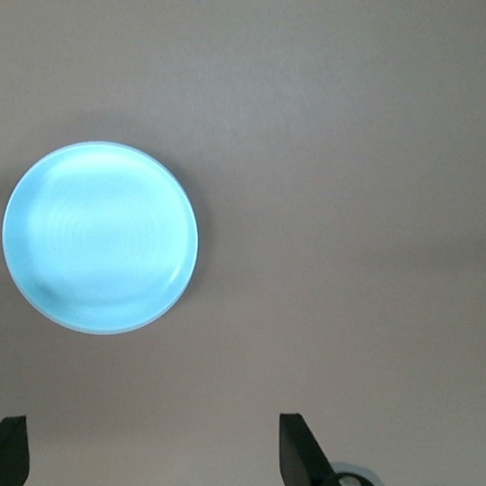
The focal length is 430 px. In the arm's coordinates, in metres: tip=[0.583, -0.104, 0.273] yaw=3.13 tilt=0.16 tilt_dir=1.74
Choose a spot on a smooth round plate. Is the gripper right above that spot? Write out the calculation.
Smooth round plate: at (99, 238)
Where the gripper would land: (159, 252)
Gap right in the picture ≈ -0.059 m
Gap up in the picture ≈ 0.016 m
Picture right, in the arm's axes = (cos(yaw), sin(yaw)) = (cos(3.13), sin(3.13)) = (-1.000, 0.012)
Picture up, in the arm's axes = (-sin(yaw), cos(yaw)) = (-0.012, -1.000)
Move = gap right × picture right + gap up × picture up = -0.059 × (-1.000, 0.012) + 0.016 × (-0.012, -1.000) = (0.059, -0.017) m
Goal = tip + move = (0.583, -0.104) + (0.059, -0.017) = (0.642, -0.121) m
Distance to move = √(0.059² + (-0.017)²) = 0.061 m
Lined up (within 0.02 m)? 0.061 ≥ 0.02, so no
